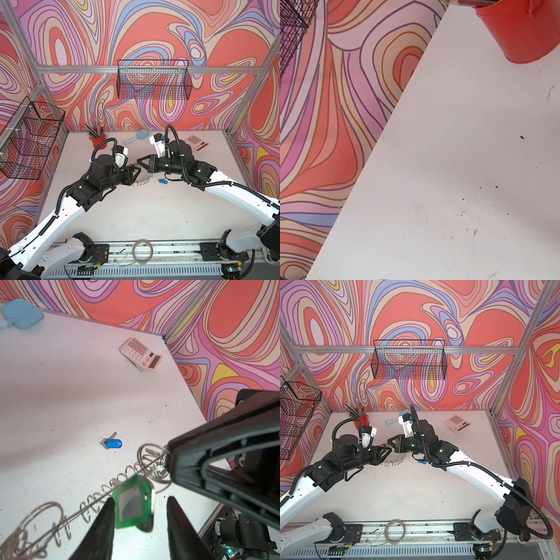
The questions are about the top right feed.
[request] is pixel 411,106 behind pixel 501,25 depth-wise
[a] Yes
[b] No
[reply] [a]
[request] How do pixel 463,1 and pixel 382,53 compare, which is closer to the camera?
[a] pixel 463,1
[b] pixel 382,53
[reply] [a]
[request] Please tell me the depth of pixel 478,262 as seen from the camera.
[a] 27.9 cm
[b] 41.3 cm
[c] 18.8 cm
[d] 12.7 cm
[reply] [b]
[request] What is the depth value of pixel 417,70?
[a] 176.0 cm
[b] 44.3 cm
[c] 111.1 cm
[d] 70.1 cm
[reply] [d]
